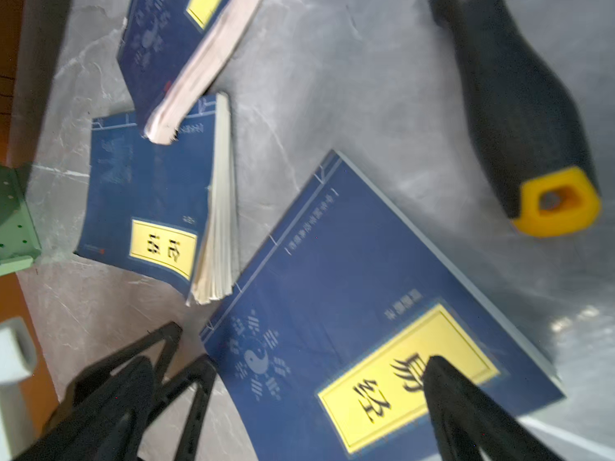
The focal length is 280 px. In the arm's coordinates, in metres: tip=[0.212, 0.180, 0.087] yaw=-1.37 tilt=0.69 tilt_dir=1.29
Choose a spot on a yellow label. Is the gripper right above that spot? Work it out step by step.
Yellow label: at (374, 398)
Where the gripper would land: (357, 295)
Gap right in the picture ≈ 0.014 m
Gap up in the picture ≈ -0.049 m
Picture right, in the arm's axes = (cos(yaw), sin(yaw)) = (cos(-1.37), sin(-1.37)) = (0.199, -0.980)
Picture up, in the arm's axes = (-sin(yaw), cos(yaw)) = (0.980, 0.199)
Move = gap right × picture right + gap up × picture up = 0.014 × (0.199, -0.980) + (-0.049) × (0.980, 0.199) = (-0.045, -0.023) m
Target = tip + move = (0.212, 0.180) + (-0.045, -0.023) = (0.167, 0.157) m
Distance to move = √((-0.045)² + (-0.023)²) = 0.051 m
Lined up (within 0.02 m)? 0.051 ≥ 0.02, so no
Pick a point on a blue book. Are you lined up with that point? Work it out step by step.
Blue book: at (187, 19)
Where the gripper would land: (357, 295)
Gap right in the picture ≈ -0.124 m
Gap up in the picture ≈ 0.154 m
Picture right, in the arm's axes = (cos(yaw), sin(yaw)) = (cos(-1.37), sin(-1.37)) = (0.199, -0.980)
Picture up, in the arm's axes = (-sin(yaw), cos(yaw)) = (0.980, 0.199)
Move = gap right × picture right + gap up × picture up = -0.124 × (0.199, -0.980) + 0.154 × (0.980, 0.199) = (0.126, 0.152) m
Target = tip + move = (0.212, 0.180) + (0.126, 0.152) = (0.338, 0.332) m
Distance to move = √(0.126² + 0.152²) = 0.197 m
Lined up (within 0.02 m)? 0.197 ≥ 0.02, so no
